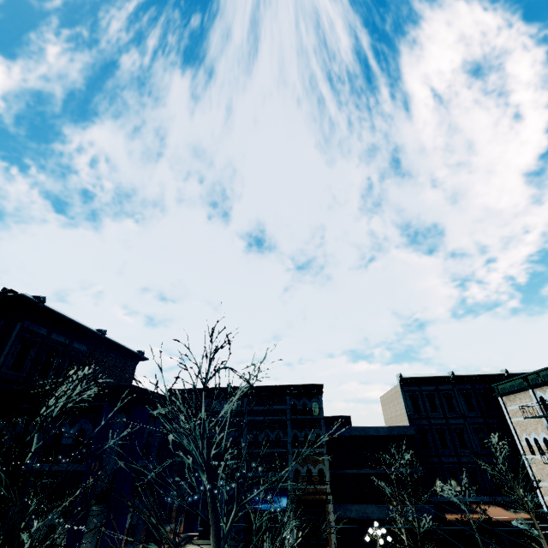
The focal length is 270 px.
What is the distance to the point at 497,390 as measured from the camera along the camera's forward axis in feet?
78.5

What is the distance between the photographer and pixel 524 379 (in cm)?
2067

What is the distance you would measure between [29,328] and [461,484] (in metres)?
34.0

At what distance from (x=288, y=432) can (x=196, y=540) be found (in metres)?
10.4

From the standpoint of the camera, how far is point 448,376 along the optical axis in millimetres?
27406

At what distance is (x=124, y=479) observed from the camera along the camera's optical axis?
9.70 metres

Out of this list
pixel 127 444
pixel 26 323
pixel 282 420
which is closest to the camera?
pixel 127 444

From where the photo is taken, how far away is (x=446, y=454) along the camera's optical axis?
24828 millimetres

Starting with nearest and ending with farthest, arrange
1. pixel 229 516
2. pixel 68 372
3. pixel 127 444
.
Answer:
pixel 127 444, pixel 68 372, pixel 229 516

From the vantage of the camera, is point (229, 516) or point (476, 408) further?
point (476, 408)

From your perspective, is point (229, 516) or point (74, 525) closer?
point (74, 525)

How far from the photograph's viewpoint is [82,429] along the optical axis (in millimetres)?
10898

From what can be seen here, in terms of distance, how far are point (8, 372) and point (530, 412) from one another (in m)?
32.4

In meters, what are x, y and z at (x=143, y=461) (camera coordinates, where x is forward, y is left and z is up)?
(11.88, 5.66, -8.15)

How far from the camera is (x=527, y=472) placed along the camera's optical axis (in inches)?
919

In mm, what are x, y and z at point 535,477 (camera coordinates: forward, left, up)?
(20625, -19690, -15308)

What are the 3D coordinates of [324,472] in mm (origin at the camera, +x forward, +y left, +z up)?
(22562, -4125, -16323)

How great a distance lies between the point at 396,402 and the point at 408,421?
262 inches

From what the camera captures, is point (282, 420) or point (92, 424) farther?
point (282, 420)

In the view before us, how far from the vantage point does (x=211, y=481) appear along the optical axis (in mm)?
5859

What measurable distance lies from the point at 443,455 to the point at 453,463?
0.84 m

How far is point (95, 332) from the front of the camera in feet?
58.7

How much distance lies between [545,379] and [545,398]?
54.1 inches
